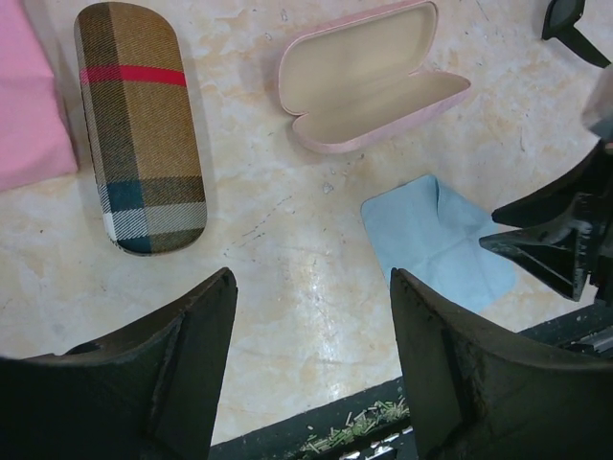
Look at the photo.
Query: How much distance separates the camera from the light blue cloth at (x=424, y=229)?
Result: ~33 centimeters
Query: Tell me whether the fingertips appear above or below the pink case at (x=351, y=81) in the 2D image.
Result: Below
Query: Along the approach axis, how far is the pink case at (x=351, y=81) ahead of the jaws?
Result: ~22 centimeters
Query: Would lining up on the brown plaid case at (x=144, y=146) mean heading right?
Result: No
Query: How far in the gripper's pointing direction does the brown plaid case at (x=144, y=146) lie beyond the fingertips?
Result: ~10 centimeters
